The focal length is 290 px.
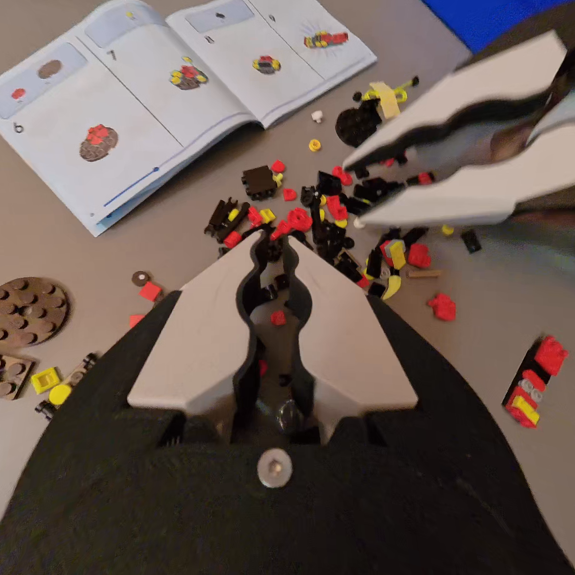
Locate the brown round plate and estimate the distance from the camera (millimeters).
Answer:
(24,310), 132 millimeters

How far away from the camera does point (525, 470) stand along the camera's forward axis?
0.626 ft

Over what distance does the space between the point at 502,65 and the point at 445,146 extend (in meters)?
0.040

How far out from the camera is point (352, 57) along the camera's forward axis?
0.230 metres

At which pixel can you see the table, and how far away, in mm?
[24,228], 140 mm

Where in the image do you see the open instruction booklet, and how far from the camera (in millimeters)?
(165, 100), 155 millimeters

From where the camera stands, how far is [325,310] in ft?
0.297

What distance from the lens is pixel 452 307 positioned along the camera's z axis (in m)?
0.198

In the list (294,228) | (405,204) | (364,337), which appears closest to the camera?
(364,337)

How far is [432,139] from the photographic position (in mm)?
147

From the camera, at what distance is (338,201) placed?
0.628 feet

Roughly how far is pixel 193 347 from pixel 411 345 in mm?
58

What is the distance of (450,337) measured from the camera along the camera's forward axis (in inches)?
7.81

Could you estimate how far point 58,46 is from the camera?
152 mm

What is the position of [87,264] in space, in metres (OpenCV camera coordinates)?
(-0.101, -0.012, 0.145)

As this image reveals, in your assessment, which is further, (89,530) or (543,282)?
(543,282)

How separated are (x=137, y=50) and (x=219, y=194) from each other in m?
0.091

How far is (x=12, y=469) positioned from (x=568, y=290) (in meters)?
0.363

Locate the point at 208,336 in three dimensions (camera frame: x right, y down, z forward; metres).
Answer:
(-0.022, 0.013, 0.081)

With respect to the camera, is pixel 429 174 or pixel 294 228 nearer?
pixel 294 228
